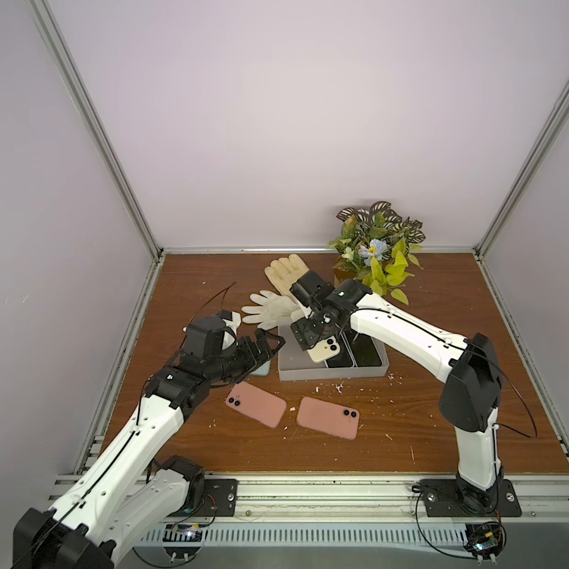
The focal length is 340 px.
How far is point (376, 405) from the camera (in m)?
0.882
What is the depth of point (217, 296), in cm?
61.8
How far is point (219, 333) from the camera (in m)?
0.603
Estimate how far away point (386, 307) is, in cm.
57.7
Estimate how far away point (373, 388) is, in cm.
91.2
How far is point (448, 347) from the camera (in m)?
0.508
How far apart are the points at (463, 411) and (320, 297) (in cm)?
29.9
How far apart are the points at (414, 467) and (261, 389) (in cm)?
40.9
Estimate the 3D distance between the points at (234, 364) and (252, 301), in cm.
44.4
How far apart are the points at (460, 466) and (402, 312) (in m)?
0.335
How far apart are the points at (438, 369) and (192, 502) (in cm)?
53.4
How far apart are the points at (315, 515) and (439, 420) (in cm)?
37.7
